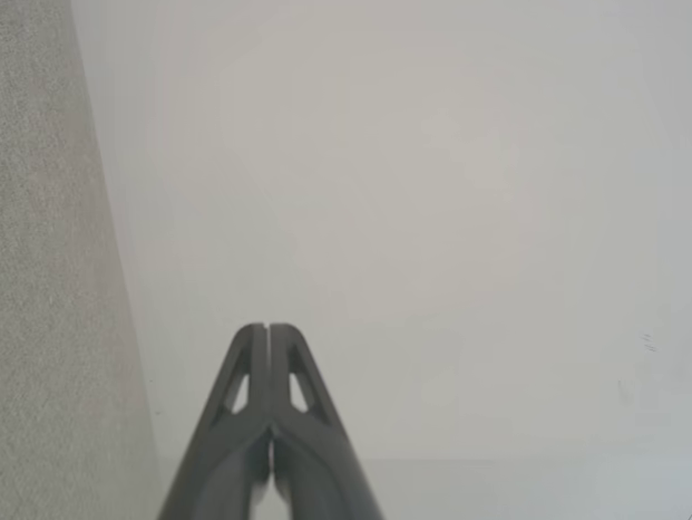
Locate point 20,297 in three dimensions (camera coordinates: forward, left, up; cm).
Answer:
(26.3, 16.9, -1.9)

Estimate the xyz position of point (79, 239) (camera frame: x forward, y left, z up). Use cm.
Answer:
(35.7, 18.3, 1.5)

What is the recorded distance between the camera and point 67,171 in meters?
0.34

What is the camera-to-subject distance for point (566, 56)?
0.51 meters

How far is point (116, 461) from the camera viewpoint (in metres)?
0.41

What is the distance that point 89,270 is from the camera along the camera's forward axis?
373mm

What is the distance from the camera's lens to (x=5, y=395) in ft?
0.79

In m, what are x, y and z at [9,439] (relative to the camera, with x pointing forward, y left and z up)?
(0.240, 0.163, -0.087)

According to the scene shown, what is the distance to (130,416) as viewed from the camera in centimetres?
47.4

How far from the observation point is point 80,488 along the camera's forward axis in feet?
1.10

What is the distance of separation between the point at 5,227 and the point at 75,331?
11.1cm

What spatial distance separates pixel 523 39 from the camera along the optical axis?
0.50 meters

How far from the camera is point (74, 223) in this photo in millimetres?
346
